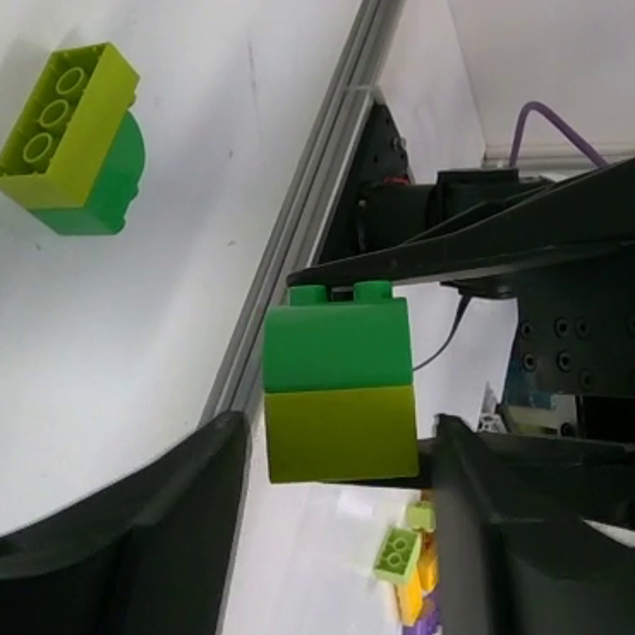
### How long is the green brick @ 321,345, measured along its longest visible side?
Estimated 3.1cm.

### the green brick @ 321,345 or the yellow-green brick @ 47,169 nearer to camera
The green brick.

### distance from camera to the green lego @ 100,217?
Roughly 26.0cm from the viewpoint.

